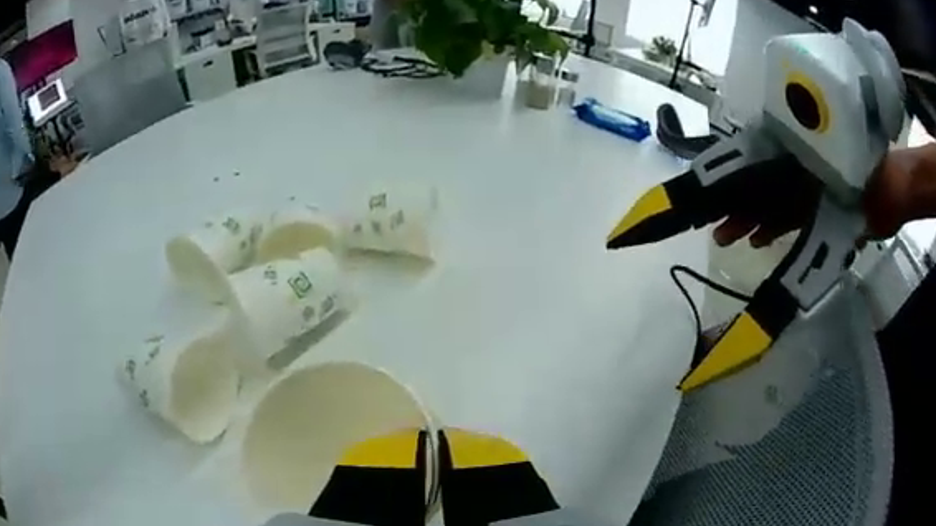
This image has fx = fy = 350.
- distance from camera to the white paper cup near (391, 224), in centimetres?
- 29.8 centimetres
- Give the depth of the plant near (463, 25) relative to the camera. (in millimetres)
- 581 millimetres
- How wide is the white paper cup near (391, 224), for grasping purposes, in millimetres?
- 74 millimetres
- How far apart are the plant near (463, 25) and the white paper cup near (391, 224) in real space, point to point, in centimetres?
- 54.1 centimetres
